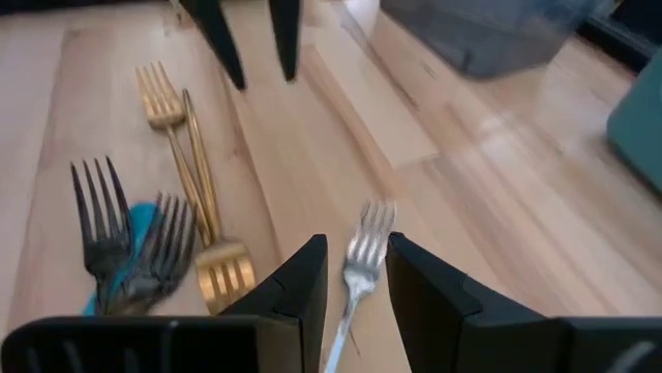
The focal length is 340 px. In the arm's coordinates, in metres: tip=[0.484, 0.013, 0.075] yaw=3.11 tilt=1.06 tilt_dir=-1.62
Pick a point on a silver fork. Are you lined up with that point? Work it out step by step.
Silver fork: at (366, 249)
Where the gripper would land, going straight down: (345, 326)
Offset right in the picture ≈ 0.015 m
Offset up in the picture ≈ 0.044 m
Picture right, in the arm's axes = (cos(yaw), sin(yaw)) = (cos(3.11), sin(3.11)) = (-1.000, 0.032)
Picture up, in the arm's axes = (-sin(yaw), cos(yaw)) = (-0.032, -1.000)
Move = offset right * picture right + offset up * picture up = 0.015 * (-1.000, 0.032) + 0.044 * (-0.032, -1.000) = (-0.016, -0.044) m
Goal = tip + move = (0.484, 0.013) + (-0.016, -0.044) = (0.468, -0.031) m
Length of the move = sqrt((-0.016)^2 + (-0.044)^2) = 0.047 m
Lined up (within 0.02 m)? 0.047 >= 0.02, so no
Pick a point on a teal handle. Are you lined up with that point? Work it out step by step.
Teal handle: at (143, 210)
Where the gripper would land, going straight down: (345, 326)
Offset right in the picture ≈ -0.122 m
Offset up in the picture ≈ 0.064 m
Picture right, in the arm's axes = (cos(yaw), sin(yaw)) = (cos(3.11), sin(3.11)) = (-1.000, 0.032)
Picture up, in the arm's axes = (-sin(yaw), cos(yaw)) = (-0.032, -1.000)
Move = offset right * picture right + offset up * picture up = -0.122 * (-1.000, 0.032) + 0.064 * (-0.032, -1.000) = (0.120, -0.068) m
Goal = tip + move = (0.484, 0.013) + (0.120, -0.068) = (0.604, -0.055) m
Length of the move = sqrt(0.120^2 + (-0.068)^2) = 0.138 m
Lined up (within 0.02 m)? 0.138 >= 0.02, so no
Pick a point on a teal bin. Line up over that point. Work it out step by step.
Teal bin: at (635, 118)
Where the gripper would land, going straight down: (345, 326)
Offset right in the picture ≈ 0.211 m
Offset up in the picture ≈ 0.137 m
Picture right, in the arm's axes = (cos(yaw), sin(yaw)) = (cos(3.11), sin(3.11)) = (-1.000, 0.032)
Picture up, in the arm's axes = (-sin(yaw), cos(yaw)) = (-0.032, -1.000)
Move = offset right * picture right + offset up * picture up = 0.211 * (-1.000, 0.032) + 0.137 * (-0.032, -1.000) = (-0.215, -0.130) m
Goal = tip + move = (0.484, 0.013) + (-0.215, -0.130) = (0.269, -0.117) m
Length of the move = sqrt((-0.215)^2 + (-0.130)^2) = 0.251 m
Already lined up (within 0.02 m)? 0.251 >= 0.02, so no
